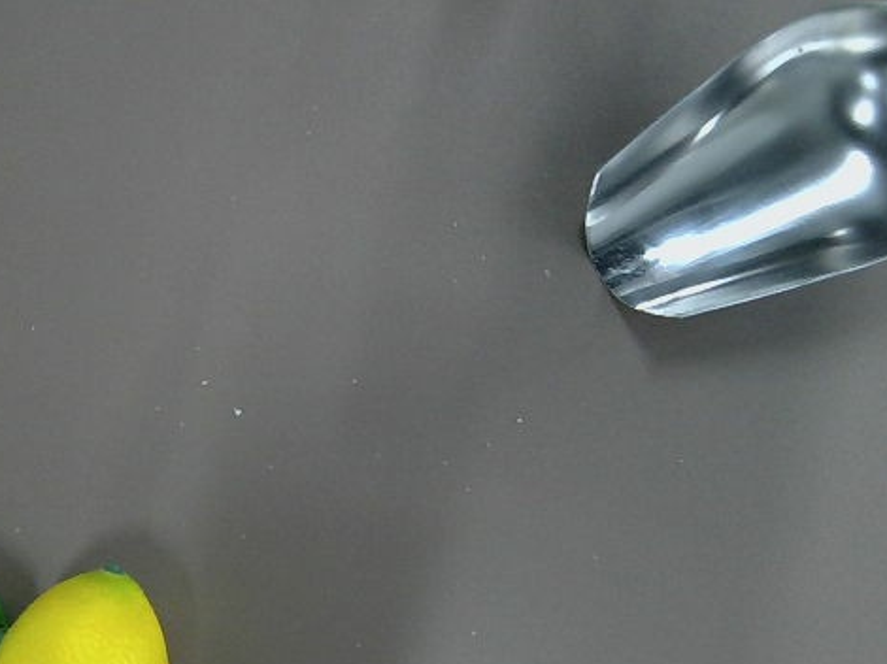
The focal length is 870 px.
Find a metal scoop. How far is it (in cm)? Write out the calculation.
Location: (812, 163)
Edge pixels: (746, 51), (822, 279)
Apparent size = √((822 − 746)² + (279 − 51)²) = 240 px
Real size ≈ 9.4 cm
Depth = focal length × real size / apparent size = 870 × 9.4 / 240 = 34.1 cm
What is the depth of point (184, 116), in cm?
39.4
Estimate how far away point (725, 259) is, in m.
0.345
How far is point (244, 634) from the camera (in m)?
0.358
